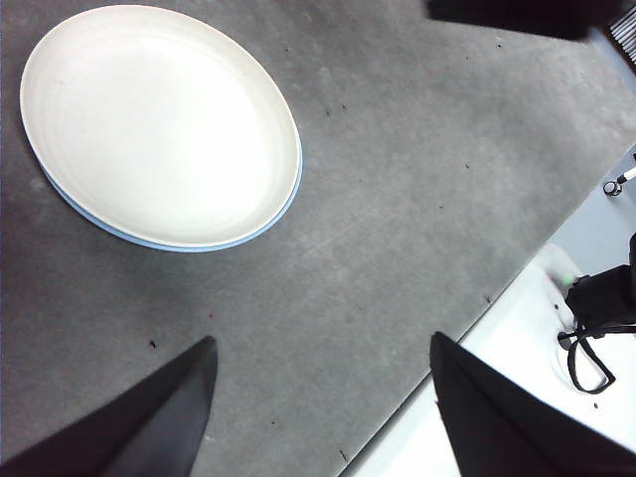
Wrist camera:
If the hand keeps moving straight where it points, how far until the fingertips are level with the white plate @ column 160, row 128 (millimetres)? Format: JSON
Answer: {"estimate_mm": 266}
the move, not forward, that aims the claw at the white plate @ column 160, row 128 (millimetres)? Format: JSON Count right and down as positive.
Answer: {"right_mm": -133, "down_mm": -27}
